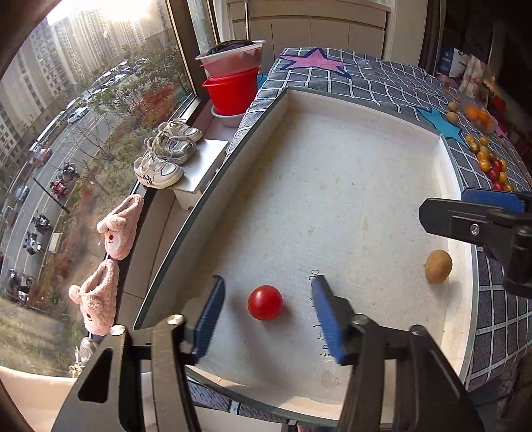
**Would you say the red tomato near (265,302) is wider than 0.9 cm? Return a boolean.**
true

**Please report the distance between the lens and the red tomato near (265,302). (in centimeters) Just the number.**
10.9

